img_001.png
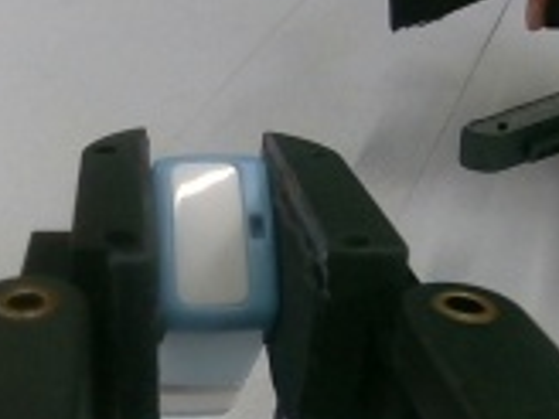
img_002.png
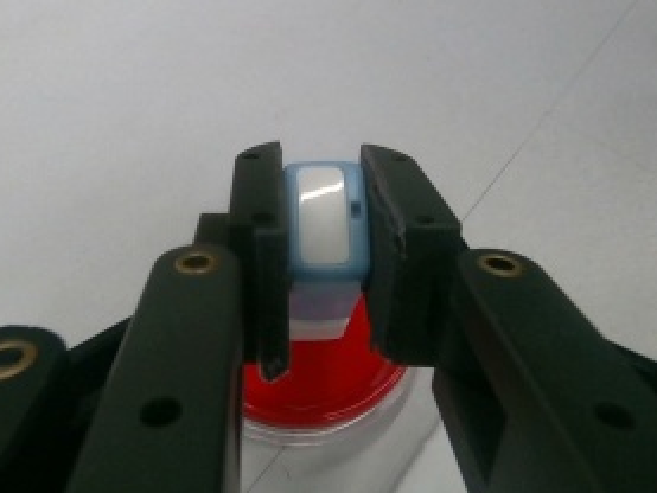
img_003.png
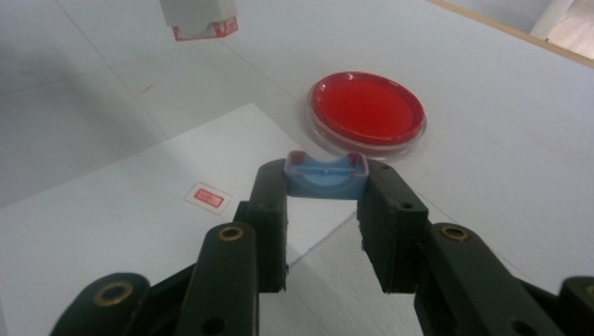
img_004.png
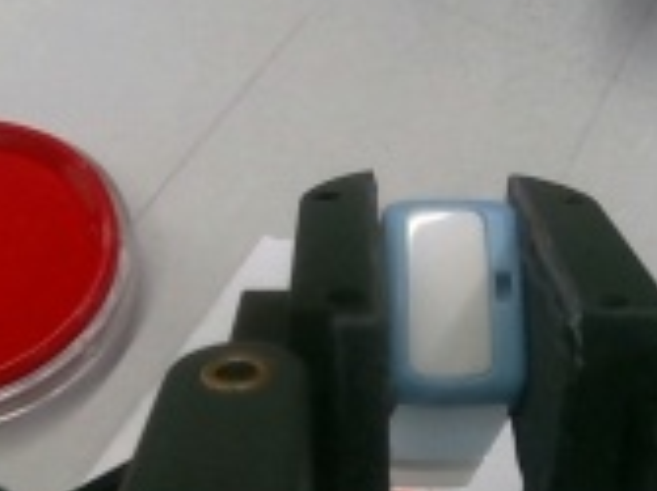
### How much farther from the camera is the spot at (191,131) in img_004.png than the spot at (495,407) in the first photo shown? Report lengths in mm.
173 millimeters

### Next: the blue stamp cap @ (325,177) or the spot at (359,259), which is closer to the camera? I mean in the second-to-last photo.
the blue stamp cap @ (325,177)

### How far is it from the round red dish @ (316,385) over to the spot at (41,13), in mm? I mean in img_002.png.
222 millimeters

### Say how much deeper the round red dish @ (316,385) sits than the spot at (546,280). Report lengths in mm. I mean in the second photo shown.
66 millimeters

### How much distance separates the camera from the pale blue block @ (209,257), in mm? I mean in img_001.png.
101 millimeters

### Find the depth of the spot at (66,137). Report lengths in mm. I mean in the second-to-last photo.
174 millimeters

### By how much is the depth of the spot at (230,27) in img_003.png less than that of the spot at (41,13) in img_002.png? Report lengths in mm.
118 millimeters

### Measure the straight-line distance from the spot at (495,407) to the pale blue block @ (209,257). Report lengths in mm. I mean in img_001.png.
46 millimeters

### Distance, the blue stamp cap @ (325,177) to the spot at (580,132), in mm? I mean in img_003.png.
256 millimeters

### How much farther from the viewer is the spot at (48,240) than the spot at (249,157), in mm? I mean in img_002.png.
59 millimeters

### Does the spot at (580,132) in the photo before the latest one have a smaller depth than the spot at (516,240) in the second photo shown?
no

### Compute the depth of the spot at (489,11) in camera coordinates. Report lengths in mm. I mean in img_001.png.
446 millimeters

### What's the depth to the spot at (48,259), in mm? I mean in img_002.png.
166 millimeters

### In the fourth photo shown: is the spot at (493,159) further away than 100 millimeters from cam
yes

